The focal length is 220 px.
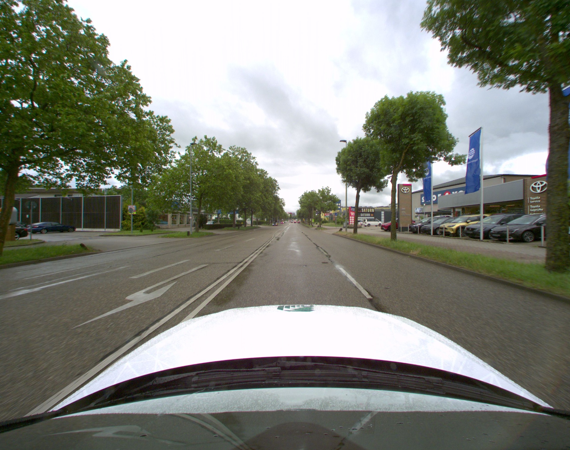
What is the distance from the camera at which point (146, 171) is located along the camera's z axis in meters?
15.2

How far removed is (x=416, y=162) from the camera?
39.5 ft

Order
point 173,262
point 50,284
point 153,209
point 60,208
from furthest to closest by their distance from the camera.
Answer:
point 60,208, point 153,209, point 173,262, point 50,284

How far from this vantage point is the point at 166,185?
2640 centimetres

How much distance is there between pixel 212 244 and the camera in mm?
16533

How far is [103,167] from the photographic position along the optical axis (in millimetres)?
14474

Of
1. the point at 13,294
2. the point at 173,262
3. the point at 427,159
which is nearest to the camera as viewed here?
the point at 13,294

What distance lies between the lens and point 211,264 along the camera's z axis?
8.37 meters

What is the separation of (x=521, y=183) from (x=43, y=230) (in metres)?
49.3

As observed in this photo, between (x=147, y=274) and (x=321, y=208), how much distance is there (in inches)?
1575

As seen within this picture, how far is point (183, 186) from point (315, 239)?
20684mm

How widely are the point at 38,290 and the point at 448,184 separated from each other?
237 feet

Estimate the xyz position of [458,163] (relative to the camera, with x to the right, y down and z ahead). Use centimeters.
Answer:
(820, -288, 1020)

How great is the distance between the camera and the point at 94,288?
567 cm

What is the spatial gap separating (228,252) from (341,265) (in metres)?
6.50

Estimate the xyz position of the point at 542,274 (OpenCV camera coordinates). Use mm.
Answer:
(5510, 1049, 4612)

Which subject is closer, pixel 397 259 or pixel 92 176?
pixel 397 259

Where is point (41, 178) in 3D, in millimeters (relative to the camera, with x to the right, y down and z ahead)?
(-14894, -2847, 14221)

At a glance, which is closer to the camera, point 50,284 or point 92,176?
point 50,284

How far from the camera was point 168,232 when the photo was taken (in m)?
29.6

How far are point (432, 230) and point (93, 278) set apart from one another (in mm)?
21321

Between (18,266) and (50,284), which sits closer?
(50,284)

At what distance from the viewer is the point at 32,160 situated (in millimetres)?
11297
